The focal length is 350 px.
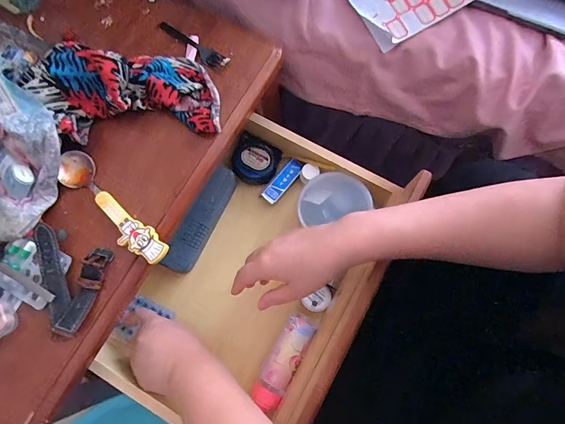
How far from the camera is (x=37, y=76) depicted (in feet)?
1.16

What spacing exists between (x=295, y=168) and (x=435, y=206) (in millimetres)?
229

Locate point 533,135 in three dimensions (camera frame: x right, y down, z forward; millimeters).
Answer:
(321, -97, 454)

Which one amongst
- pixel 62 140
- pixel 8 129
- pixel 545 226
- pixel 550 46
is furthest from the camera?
pixel 550 46

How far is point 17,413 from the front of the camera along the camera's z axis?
0.32m

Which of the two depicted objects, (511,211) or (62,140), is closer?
(511,211)

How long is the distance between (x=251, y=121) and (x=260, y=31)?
0.383 ft

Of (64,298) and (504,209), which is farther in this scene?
(64,298)

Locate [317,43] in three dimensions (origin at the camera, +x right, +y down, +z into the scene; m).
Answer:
(0.046, -0.224, 0.471)

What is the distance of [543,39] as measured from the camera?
0.44m

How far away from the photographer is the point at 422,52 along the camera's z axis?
0.45 meters

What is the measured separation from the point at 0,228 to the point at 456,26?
1.835ft

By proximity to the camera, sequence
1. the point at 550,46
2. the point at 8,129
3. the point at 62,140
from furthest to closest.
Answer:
the point at 550,46 > the point at 62,140 > the point at 8,129

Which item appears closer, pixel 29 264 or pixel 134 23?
pixel 29 264

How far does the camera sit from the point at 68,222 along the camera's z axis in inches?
14.65

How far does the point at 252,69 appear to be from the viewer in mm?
410

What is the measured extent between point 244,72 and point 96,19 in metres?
0.21

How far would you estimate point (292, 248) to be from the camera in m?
0.35

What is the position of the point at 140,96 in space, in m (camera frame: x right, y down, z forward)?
(-0.156, -0.127, 0.389)

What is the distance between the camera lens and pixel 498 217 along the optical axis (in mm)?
304

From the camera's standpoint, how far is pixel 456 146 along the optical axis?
0.57 m

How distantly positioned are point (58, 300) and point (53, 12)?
1.180 feet

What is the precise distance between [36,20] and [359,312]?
20.86 inches
